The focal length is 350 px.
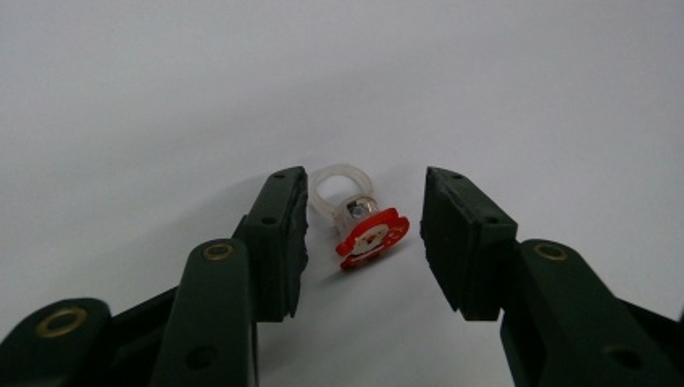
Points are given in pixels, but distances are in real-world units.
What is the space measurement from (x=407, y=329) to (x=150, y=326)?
74 mm

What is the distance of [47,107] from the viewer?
0.346ft

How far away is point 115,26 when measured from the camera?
4.69 inches

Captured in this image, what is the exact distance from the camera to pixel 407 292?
0.370 feet

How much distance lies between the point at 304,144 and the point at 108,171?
0.060m

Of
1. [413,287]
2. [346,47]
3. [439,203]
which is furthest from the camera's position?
[346,47]

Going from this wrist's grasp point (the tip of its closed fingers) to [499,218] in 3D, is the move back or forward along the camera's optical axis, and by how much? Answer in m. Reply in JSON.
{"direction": "back", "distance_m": 0.038}

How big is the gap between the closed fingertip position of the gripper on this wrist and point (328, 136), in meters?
0.030

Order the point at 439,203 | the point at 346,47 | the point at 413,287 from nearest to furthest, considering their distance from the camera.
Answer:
the point at 439,203
the point at 413,287
the point at 346,47

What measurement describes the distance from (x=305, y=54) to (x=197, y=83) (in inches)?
1.63

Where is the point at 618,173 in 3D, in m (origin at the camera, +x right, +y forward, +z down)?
(0.120, 0.151, -0.009)

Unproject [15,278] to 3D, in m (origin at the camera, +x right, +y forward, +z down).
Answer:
(-0.085, 0.090, 0.022)

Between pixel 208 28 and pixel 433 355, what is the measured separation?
136 mm

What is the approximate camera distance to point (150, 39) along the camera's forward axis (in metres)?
0.121

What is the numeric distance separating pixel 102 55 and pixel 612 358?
0.151m

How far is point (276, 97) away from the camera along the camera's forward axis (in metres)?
0.125

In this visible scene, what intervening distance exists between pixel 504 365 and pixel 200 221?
4.17 inches

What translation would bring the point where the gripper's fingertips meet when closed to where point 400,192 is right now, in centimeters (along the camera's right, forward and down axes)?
(1.1, 1.2, -0.2)

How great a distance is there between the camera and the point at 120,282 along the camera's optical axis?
9.5 centimetres

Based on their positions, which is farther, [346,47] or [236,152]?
[346,47]

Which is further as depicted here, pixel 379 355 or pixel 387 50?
pixel 387 50

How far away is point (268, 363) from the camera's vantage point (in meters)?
0.097

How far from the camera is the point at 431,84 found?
0.469 ft

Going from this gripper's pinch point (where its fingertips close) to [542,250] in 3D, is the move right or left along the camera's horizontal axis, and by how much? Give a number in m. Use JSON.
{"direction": "right", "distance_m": 0.031}

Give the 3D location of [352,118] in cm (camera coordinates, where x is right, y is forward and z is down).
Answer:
(0.4, 12.9, -2.8)

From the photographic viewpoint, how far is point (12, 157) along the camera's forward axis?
9.9cm

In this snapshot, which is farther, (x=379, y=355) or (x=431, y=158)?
(x=431, y=158)
